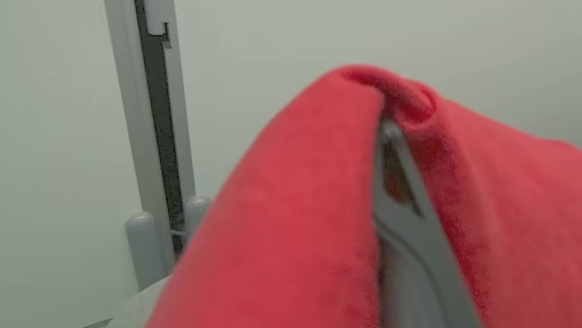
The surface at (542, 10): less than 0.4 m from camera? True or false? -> false
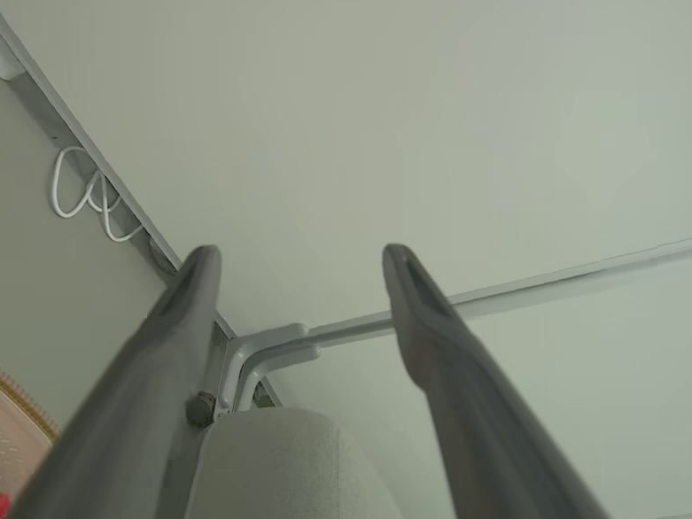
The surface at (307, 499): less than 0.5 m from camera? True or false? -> false
